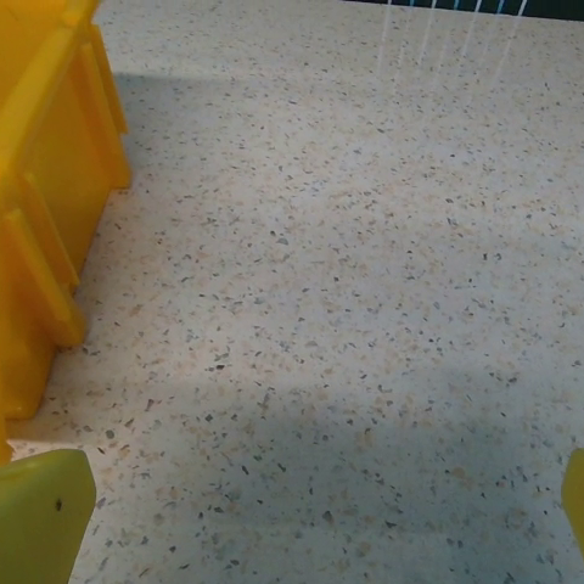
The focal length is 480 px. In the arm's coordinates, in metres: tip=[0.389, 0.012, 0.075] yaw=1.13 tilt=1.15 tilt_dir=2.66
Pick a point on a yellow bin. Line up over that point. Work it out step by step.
Yellow bin: at (27, 124)
Spot straight below the gripper: (308, 548)
Gap right in the image ~ -0.087 m
Gap up in the image ~ 0.093 m
Image right, in the arm's axes = (cos(yaw), sin(yaw)) = (cos(1.13), sin(1.13)) = (0.427, 0.904)
Image up, in the arm's axes = (-sin(yaw), cos(yaw)) = (-0.904, 0.427)
Move = gap right * image right + gap up * image up = -0.087 * (0.427, 0.904) + 0.093 * (-0.904, 0.427) = (-0.121, -0.039) m
Target = tip + move = (0.389, 0.012) + (-0.121, -0.039) = (0.268, -0.027) m
Distance to move = sqrt((-0.121)**2 + (-0.039)**2) = 0.127 m
Lined up before the move (within 0.02 m)? 0.127 >= 0.02, so no
